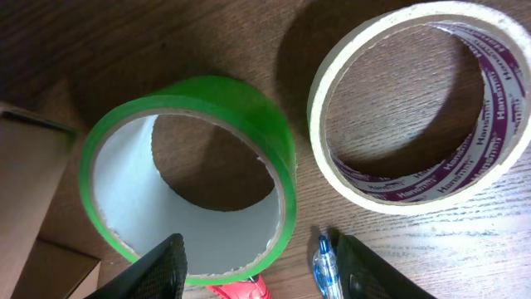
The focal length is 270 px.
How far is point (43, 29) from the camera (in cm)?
13.6
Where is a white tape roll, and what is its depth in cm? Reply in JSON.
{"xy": [423, 108], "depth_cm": 13.2}
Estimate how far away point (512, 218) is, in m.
0.151
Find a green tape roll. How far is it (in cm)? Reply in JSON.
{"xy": [191, 174], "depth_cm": 16.0}
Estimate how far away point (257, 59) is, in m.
0.132
